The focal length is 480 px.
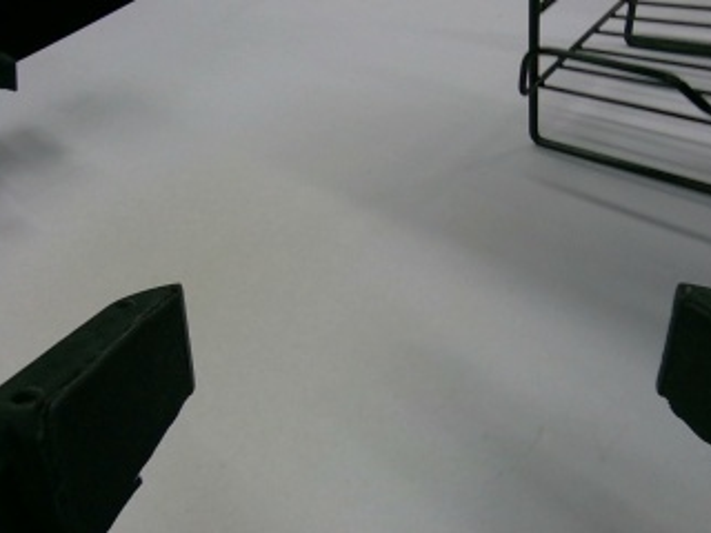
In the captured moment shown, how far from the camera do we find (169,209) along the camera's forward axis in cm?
27.9

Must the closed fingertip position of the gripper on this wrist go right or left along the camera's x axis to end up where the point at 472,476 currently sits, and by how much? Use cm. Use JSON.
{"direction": "right", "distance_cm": 2.2}

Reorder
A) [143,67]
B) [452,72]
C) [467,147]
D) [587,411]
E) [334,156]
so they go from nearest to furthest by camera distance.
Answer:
[587,411]
[467,147]
[334,156]
[452,72]
[143,67]

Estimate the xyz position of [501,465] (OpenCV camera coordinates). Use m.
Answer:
(0.045, 0.061, 0.147)

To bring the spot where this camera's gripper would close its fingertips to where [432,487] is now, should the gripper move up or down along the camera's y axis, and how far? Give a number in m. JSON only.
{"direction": "down", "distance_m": 0.062}

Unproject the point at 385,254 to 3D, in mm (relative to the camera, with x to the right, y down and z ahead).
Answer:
(14, -5, 216)

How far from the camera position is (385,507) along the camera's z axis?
0.484 feet

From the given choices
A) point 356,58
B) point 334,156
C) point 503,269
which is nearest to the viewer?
point 503,269

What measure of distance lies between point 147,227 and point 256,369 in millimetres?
126

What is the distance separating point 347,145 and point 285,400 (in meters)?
0.156

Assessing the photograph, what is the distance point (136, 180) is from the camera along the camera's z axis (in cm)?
30.8

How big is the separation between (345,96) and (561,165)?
151mm

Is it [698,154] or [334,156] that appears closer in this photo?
[698,154]

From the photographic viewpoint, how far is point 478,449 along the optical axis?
15.1cm

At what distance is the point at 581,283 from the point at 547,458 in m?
0.070

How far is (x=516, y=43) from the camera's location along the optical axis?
1.014 feet

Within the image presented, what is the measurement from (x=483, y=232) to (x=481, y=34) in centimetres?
18.8

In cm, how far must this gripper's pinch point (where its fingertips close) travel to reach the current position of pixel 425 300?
8.4

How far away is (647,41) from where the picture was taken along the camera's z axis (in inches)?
10.60

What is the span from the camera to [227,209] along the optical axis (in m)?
0.266

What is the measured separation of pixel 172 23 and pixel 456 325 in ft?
1.523

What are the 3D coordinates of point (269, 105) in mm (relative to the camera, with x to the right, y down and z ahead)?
(-58, -110, 331)

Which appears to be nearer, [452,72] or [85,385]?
[85,385]

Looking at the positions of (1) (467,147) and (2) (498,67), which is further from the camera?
(2) (498,67)

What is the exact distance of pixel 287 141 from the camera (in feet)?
0.974

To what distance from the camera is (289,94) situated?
1.095 ft

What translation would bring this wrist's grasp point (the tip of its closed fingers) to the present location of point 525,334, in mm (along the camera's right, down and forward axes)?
(48, 18, 62)
